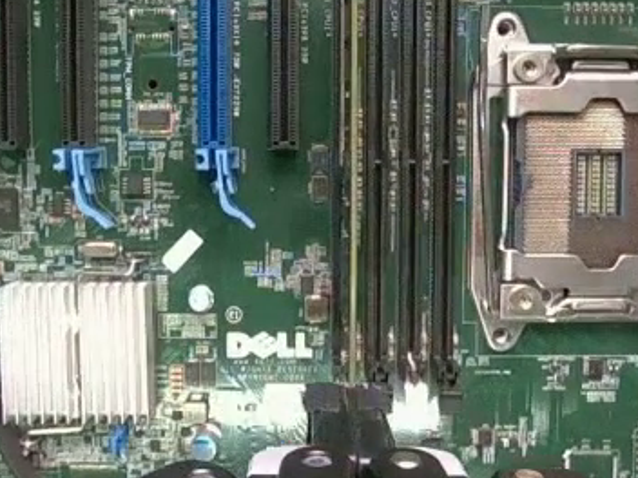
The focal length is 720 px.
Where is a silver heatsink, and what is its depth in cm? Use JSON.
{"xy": [75, 337], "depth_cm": 21.3}
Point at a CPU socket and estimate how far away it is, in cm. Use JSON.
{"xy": [593, 138], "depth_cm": 21.6}
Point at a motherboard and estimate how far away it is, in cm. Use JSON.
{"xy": [376, 93], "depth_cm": 21.5}
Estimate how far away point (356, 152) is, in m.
0.22
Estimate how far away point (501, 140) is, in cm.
21.6
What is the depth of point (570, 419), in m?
0.22
